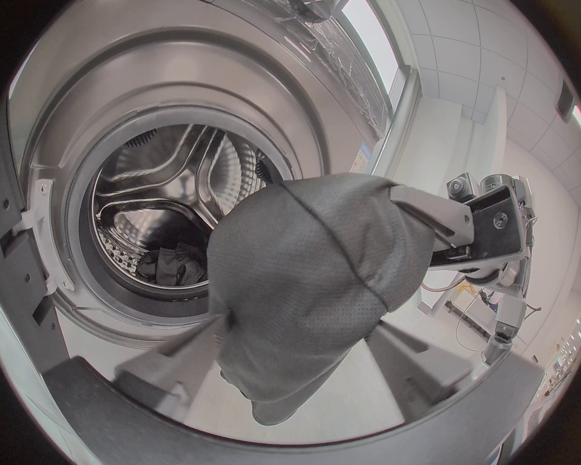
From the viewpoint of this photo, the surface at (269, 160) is 179 millimetres away.
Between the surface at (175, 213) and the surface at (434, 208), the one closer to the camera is the surface at (434, 208).
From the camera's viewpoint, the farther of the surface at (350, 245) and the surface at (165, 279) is the surface at (165, 279).
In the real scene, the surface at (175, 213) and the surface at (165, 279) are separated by 180 millimetres, point to point.
